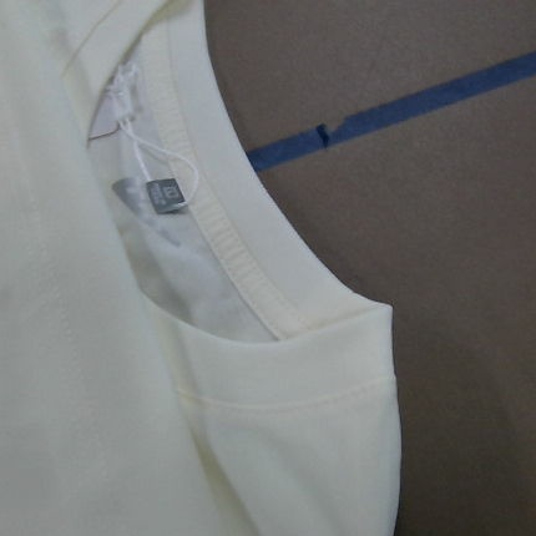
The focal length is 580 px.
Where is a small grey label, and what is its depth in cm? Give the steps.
Location: (165, 196)
Edge pixels: (151, 201), (179, 190)
Span in the image = √((179 − 151)² + (201 − 190)²) = 30 px
True span ≈ 1.2 cm
Depth = focal length × true span ÷ span in the image = 580 × 1.2 ÷ 30 = 23.2 cm
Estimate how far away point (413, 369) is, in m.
0.199
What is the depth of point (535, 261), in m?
0.208
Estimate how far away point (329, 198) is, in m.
0.222
